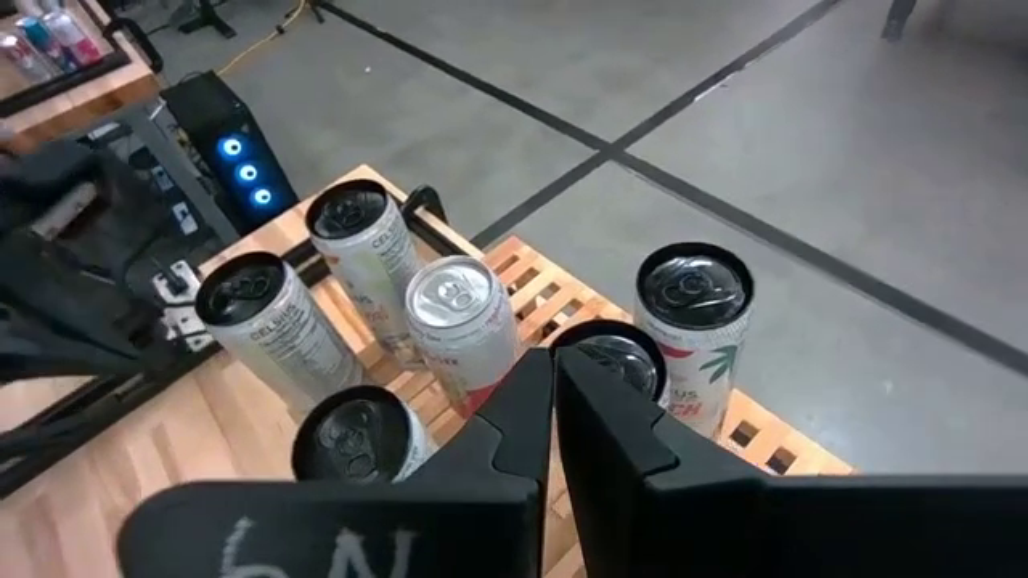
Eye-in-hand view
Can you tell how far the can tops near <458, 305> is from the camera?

Estimated at 12.0 in.

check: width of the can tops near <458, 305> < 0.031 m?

no

